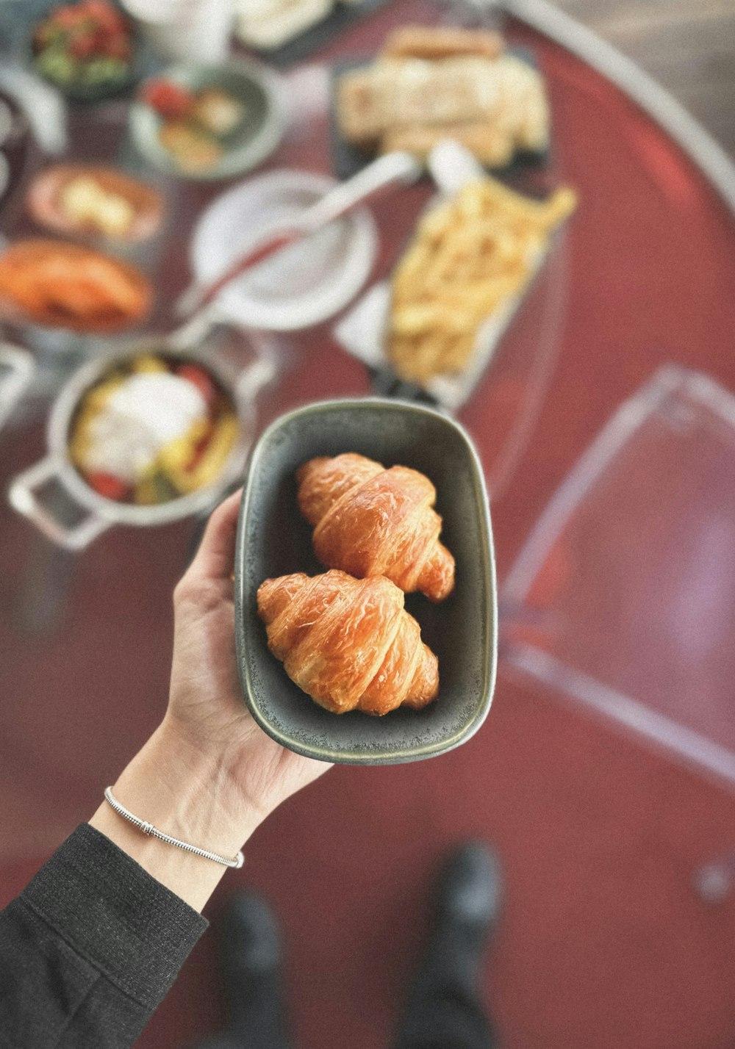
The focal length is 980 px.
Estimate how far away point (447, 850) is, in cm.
74.0
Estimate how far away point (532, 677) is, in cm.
74.5
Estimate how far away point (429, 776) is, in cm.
73.1
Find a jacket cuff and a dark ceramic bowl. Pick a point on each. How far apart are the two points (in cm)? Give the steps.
Jacket cuff: at (115, 914), depth ~ 53.5 cm
Dark ceramic bowl: at (292, 553), depth ~ 49.4 cm
Offset in the image plane ~ 22.3 cm
Depth offset = 53.5 - 49.4 = 4.1 cm
Total distance = sqrt(offset in the image plane**2 + depth offset**2) = sqrt(22.3**2 + 4.1**2) = 22.7 cm
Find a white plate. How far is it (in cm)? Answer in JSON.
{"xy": [293, 267], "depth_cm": 75.8}
